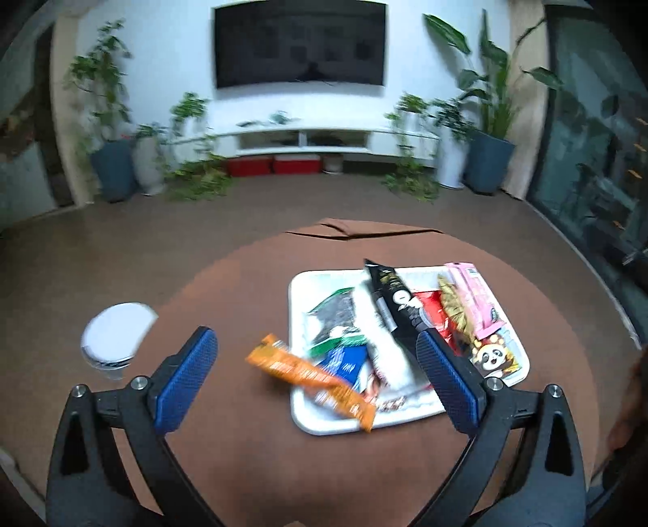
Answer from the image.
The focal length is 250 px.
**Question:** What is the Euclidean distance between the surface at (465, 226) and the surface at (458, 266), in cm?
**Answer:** 135.7 centimeters

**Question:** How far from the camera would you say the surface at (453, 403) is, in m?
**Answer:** 0.070 meters

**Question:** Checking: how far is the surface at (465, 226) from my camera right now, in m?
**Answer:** 1.411 meters

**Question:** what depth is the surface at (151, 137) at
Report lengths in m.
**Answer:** 1.501 meters

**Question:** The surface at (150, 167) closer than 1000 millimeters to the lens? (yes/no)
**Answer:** no

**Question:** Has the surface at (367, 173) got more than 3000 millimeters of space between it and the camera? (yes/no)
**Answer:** no

